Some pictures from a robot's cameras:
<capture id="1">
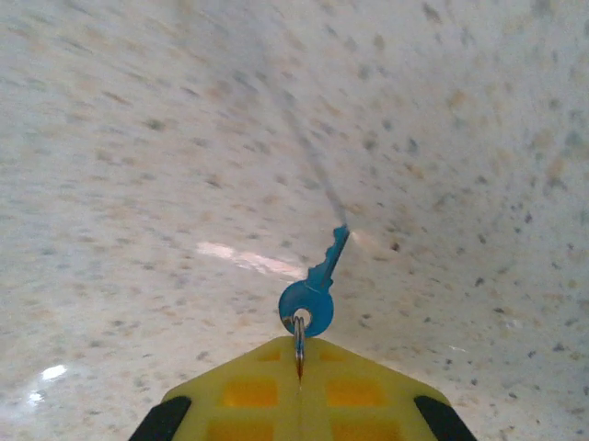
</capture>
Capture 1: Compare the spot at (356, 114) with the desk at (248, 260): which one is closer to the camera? the spot at (356, 114)
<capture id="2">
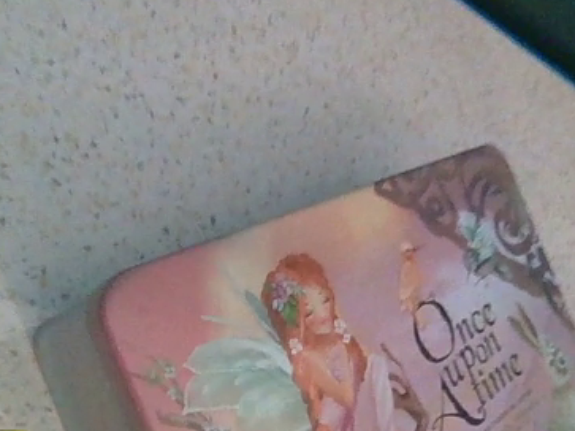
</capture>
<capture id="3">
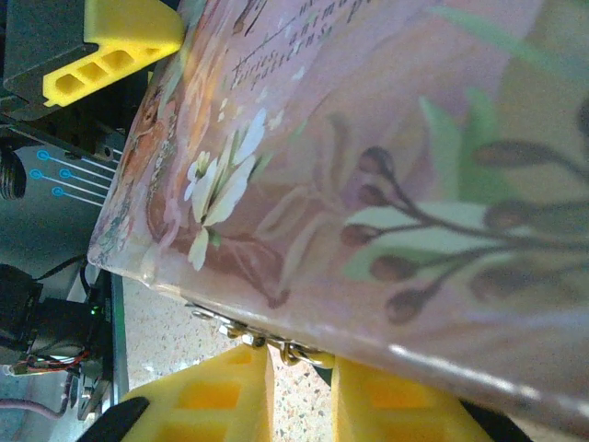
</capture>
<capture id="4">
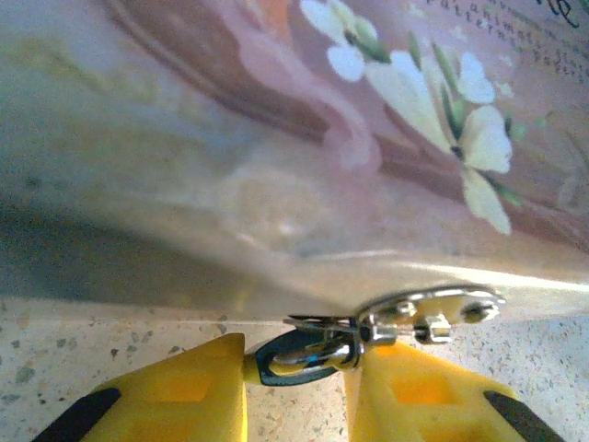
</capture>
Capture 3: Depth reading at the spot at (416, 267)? 34 mm
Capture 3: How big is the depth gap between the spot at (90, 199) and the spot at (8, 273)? 292 mm
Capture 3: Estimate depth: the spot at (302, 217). 48 mm
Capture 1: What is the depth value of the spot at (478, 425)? 100 mm
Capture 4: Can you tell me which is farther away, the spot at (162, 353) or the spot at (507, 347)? the spot at (507, 347)
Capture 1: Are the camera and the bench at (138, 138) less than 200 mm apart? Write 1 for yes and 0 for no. 1
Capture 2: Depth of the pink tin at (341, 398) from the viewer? 224 mm
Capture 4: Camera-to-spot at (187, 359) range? 75 mm
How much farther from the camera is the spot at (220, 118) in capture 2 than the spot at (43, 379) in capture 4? 255 mm
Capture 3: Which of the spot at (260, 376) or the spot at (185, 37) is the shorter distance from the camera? the spot at (260, 376)
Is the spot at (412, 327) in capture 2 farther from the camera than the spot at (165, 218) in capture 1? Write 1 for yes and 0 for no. 1
